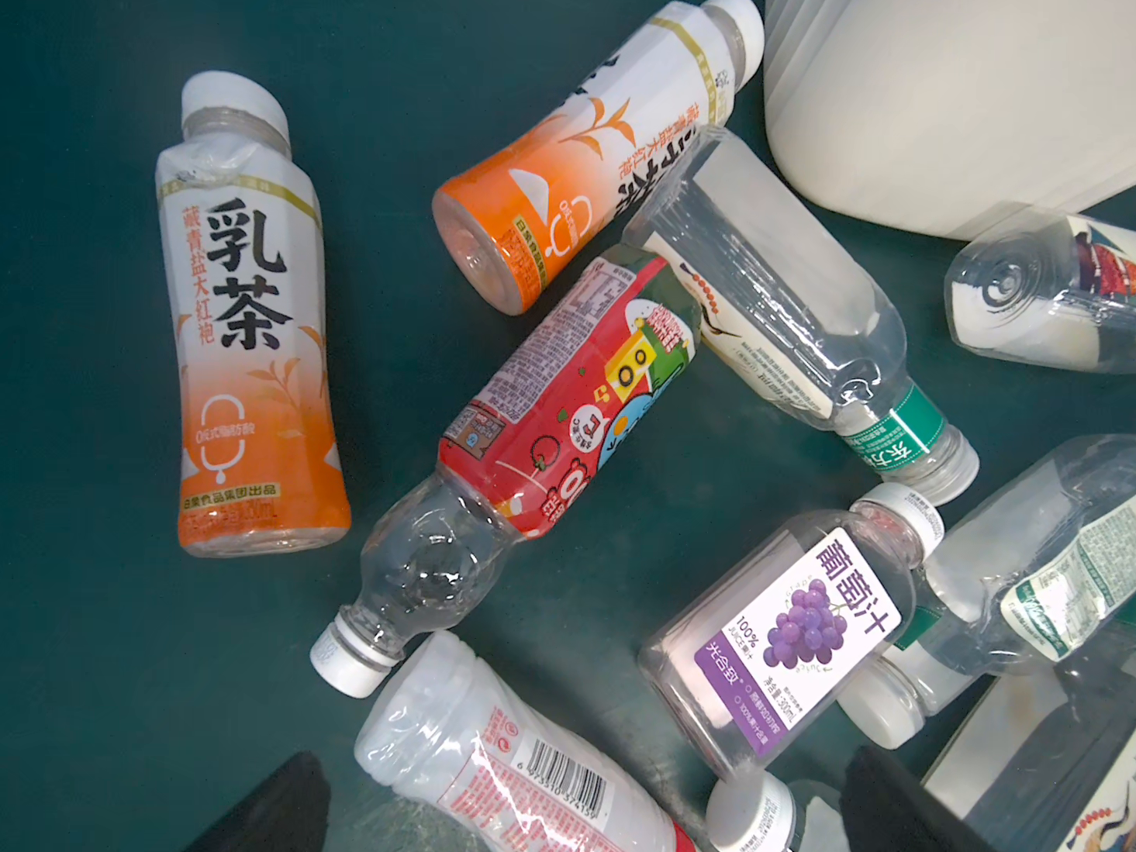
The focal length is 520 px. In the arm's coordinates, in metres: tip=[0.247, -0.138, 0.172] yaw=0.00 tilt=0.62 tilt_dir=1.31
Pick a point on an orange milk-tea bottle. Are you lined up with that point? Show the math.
Orange milk-tea bottle: pixel (236, 202)
Spot straight below the gripper: (514, 624)
Error right in the picture ≈ -0.113 m
Error up in the picture ≈ 0.160 m
Picture right, in the arm's axes = (cos(yaw), sin(yaw)) = (cos(0.00), sin(0.00)) = (1.000, 0.000)
Picture up, in the arm's axes = (-sin(yaw), cos(yaw)) = (0.000, 1.000)
Move = error right × picture right + error up × picture up = -0.113 × (1.000, 0.000) + 0.160 × (0.000, 1.000) = (-0.113, 0.160) m
Target = tip + move = (0.247, -0.138) + (-0.113, 0.160) = (0.134, 0.022) m
Length of the move = √((-0.113)² + 0.160²) = 0.196 m
Lined up (within 0.02 m)? 0.196 ≥ 0.02, so no
